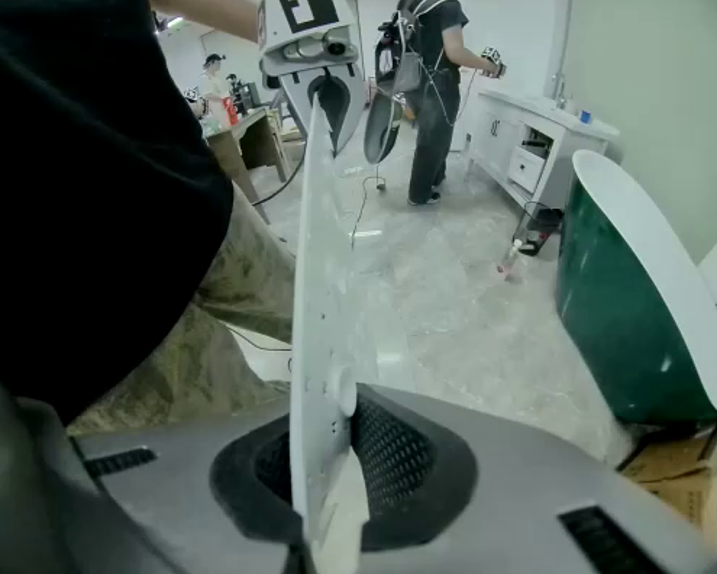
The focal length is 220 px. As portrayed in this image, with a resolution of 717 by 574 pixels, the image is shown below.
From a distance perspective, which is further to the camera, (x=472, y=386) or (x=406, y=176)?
(x=406, y=176)

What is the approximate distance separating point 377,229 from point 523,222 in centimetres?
95.1

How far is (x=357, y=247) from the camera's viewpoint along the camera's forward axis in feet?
4.431

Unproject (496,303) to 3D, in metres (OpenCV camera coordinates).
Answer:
(0.716, 0.089, 1.039)

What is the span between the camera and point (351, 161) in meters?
2.068

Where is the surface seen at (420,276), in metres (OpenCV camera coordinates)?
(0.343, -0.059, 1.179)

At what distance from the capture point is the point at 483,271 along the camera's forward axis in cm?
116.3

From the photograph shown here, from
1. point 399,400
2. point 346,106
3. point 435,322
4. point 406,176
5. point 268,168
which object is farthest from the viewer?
point 268,168

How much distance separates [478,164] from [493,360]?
1632 millimetres

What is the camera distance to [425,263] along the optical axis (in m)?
1.230

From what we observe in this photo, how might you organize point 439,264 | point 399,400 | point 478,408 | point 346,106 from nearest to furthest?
point 399,400 < point 346,106 < point 478,408 < point 439,264

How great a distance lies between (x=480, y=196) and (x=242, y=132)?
188.5 cm

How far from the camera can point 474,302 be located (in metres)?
1.057

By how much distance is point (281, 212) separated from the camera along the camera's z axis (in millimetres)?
1670

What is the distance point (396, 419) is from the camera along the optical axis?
7.9 cm

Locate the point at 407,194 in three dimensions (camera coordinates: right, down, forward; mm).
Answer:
(396, -731, 1642)

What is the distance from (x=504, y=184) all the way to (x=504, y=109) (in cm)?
54.7

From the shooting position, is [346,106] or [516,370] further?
[516,370]

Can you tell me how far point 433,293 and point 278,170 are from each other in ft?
5.947

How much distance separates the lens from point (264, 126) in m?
1.520

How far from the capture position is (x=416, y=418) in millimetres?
77

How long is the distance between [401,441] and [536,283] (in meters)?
1.447

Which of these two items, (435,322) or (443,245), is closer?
(435,322)
